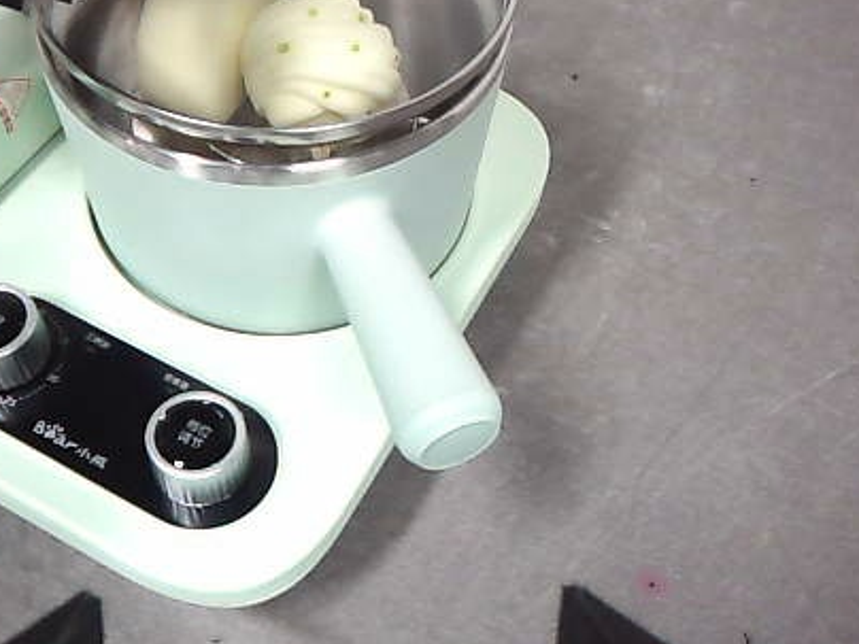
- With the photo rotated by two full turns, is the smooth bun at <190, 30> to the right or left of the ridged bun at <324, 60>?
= left
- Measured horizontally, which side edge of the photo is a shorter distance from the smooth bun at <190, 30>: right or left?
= left
